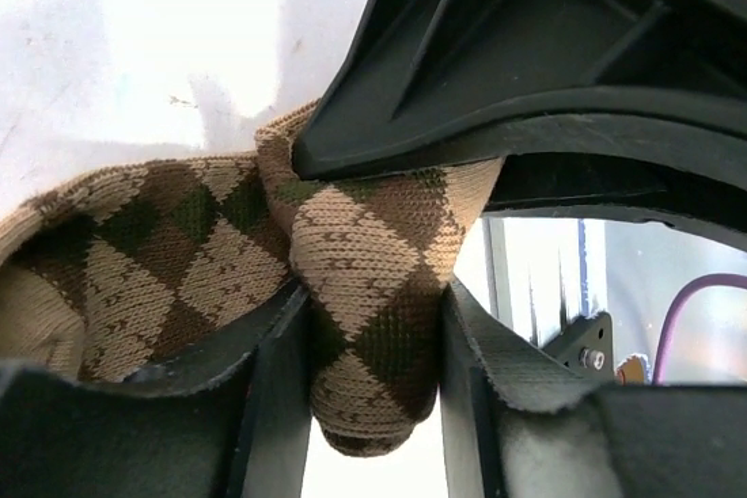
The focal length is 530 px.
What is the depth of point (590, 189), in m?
0.117
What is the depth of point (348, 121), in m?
0.123
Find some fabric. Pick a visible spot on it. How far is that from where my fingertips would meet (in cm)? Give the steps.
Where the fingertips would meet: at (381, 279), depth ≈ 14.9 cm
Fabric: at (125, 263), depth ≈ 11.6 cm
Ahead = object depth − fingertip depth = 11.6 − 14.9 = -3.3 cm
Right of the fingertips ≈ -5.5 cm
Down from the fingertips ≈ -0.7 cm
Distance = √(ahead² + right² + down²) = √((-3.3)² + (-5.5)² + (-0.7)²) = 6.5 cm
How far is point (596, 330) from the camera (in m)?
0.299
